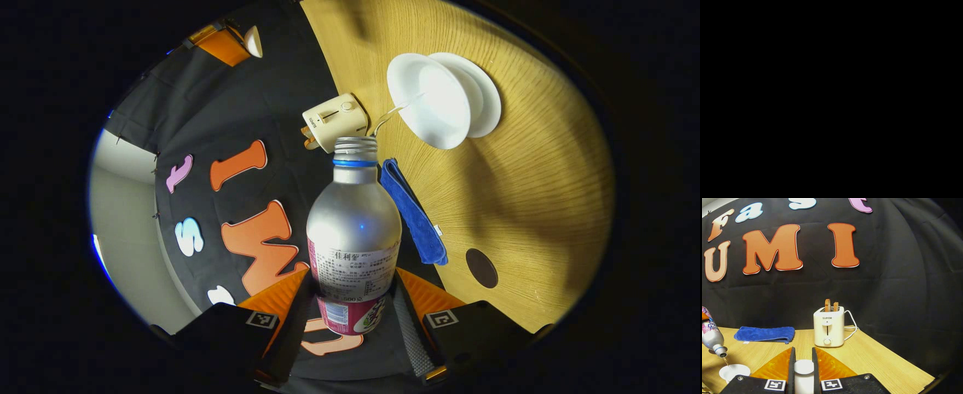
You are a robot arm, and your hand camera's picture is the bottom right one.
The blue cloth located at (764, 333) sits 21in from the camera.
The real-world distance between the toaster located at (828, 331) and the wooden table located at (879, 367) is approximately 10in.
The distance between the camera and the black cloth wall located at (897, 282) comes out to 23in.
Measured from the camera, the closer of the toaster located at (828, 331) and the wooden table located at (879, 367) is the wooden table.
